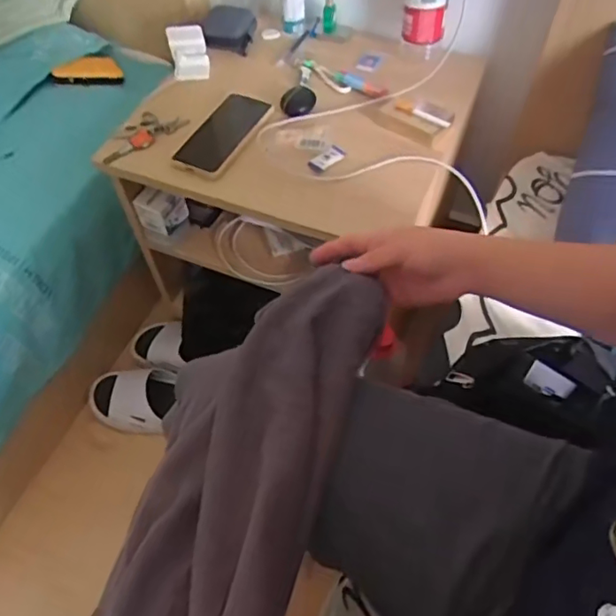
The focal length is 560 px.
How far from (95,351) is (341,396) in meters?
0.751

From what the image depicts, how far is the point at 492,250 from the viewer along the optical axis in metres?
0.487

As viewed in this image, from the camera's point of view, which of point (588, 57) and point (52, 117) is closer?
point (588, 57)

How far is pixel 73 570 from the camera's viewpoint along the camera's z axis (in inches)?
35.19

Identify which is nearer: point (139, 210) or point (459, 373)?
point (459, 373)

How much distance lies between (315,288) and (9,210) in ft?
1.945

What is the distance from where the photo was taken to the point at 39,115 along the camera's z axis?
92.2 cm

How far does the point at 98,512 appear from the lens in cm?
94.9

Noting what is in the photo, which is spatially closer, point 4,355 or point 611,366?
point 611,366

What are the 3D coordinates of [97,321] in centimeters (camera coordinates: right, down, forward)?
(-39.9, 2.7, 104.7)

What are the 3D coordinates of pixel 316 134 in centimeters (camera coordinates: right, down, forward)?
(1.1, -23.7, 76.3)

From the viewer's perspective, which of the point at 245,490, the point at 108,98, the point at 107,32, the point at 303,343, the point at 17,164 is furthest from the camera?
the point at 107,32

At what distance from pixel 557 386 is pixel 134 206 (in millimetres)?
653

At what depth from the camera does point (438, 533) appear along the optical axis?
1.375 feet

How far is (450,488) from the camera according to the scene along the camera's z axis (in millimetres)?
433

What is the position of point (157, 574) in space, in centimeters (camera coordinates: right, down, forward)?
(-10.9, 19.3, 39.8)

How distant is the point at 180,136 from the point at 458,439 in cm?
57.2

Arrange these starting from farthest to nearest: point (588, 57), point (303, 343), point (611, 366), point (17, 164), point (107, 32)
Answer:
1. point (107, 32)
2. point (17, 164)
3. point (588, 57)
4. point (611, 366)
5. point (303, 343)

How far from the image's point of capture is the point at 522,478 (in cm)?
43.4

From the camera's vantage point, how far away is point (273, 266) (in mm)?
880

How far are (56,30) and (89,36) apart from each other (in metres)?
0.063

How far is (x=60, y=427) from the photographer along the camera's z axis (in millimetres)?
1013

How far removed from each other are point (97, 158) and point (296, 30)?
0.395 metres
